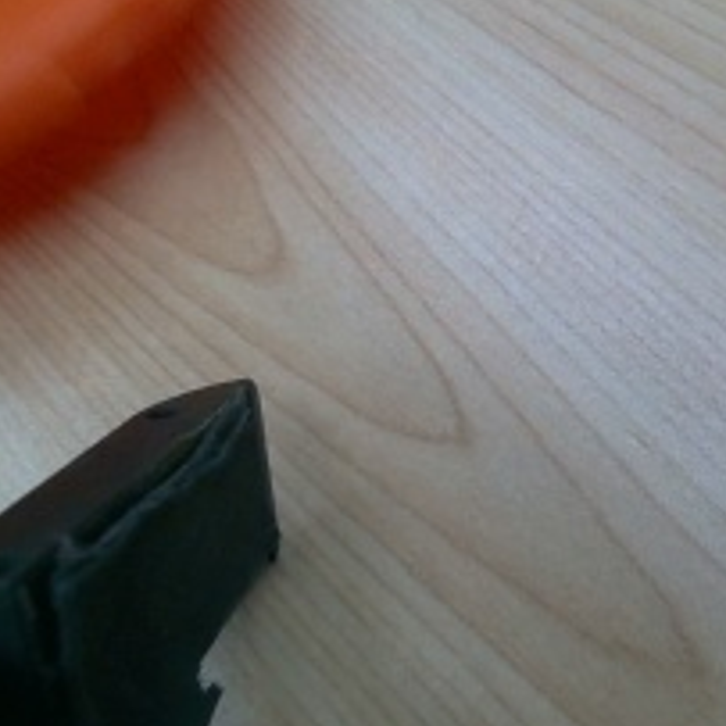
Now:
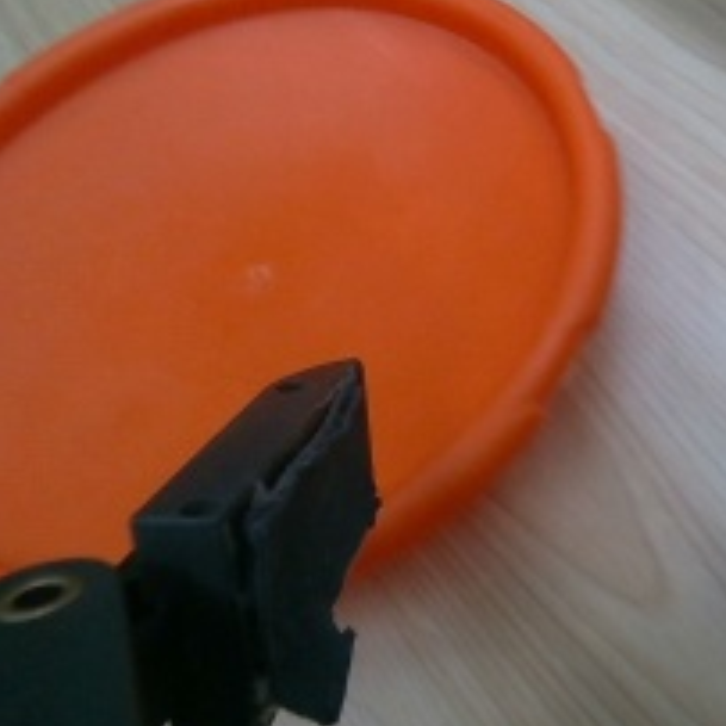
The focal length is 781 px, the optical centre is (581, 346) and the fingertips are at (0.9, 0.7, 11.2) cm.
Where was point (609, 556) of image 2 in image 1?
[222, 232]
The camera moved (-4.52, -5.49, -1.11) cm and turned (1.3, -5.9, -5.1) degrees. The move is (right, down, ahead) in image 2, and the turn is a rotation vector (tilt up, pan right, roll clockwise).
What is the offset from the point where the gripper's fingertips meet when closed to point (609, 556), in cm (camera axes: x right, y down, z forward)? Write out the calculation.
Match in image 1: (222, 232)
Lens distortion: small
Without the rotation = (222, 232) rotated by (-1.3, 5.9, 5.1) degrees = (326, 228)
Disparity in y = 228 - 556 = -328 px
Pixels from centre = 228 - 346 = -118 px
Depth = (focal length × move down - pixels from centre × move ahead) / disparity = (781 × (-5.49) - (-118) × (-1.11)) / (-328) = (-4287.69 - 130.98) / (-328) = -4418.67 / (-328) = 13.5 cm
Right of the camera = (x - centre x) × depth / focal length = (609 - 581) × 13.5 / 781 = 0.5 cm
Down from the camera = (y - centre y) × depth / focal length = (556 - 346) × 13.5 / 781 = 3.6 cm
Offset = (right, down, depth) - fingertips = (0.5, 3.6, 13.5) - (0.9, 0.7, 11.2) = (-0.4, 2.9, 2.3) cm
Between the fingers? no
